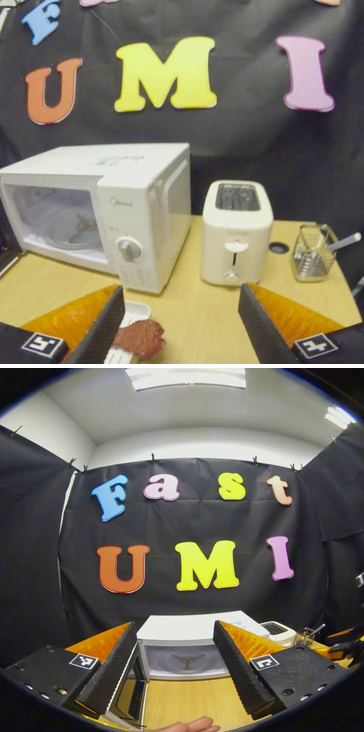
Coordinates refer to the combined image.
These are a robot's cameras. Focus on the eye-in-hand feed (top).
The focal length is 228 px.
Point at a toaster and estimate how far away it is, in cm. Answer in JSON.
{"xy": [235, 233], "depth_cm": 36.2}
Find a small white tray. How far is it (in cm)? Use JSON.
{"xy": [123, 358], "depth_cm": 23.4}
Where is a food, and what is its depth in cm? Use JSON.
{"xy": [141, 337], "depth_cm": 22.7}
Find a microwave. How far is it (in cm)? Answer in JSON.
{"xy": [116, 211], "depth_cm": 32.6}
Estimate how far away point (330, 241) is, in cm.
39.1
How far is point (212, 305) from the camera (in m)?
0.368
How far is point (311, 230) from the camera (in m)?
0.450
